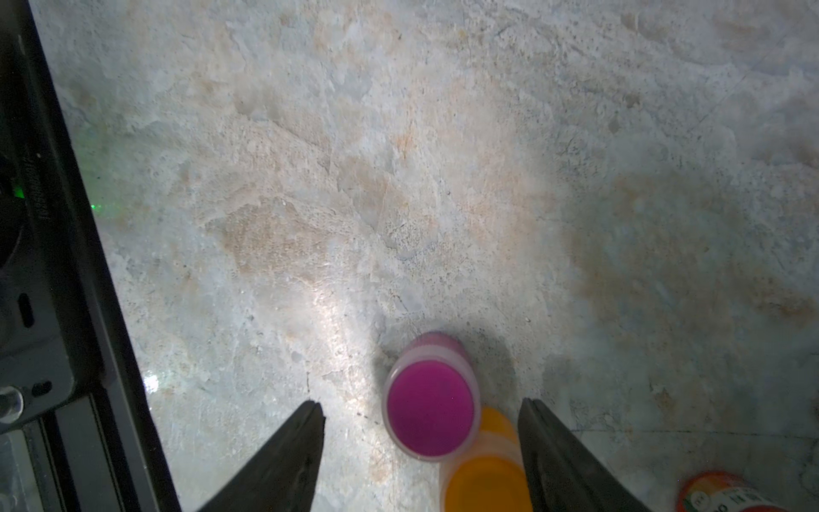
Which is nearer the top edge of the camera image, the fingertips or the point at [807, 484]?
the fingertips
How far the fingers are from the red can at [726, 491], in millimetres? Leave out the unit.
119
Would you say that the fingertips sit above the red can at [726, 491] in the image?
yes
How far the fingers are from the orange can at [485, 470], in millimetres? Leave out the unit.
28
